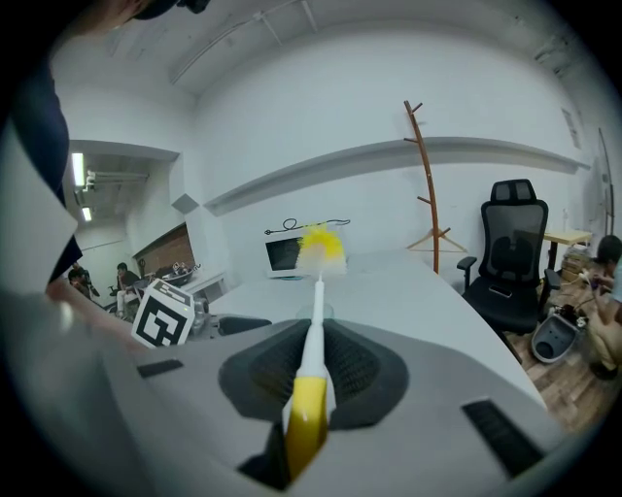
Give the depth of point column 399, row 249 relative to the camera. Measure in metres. 0.898
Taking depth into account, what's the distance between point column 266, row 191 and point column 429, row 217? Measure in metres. 1.335
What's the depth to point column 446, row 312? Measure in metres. 0.283
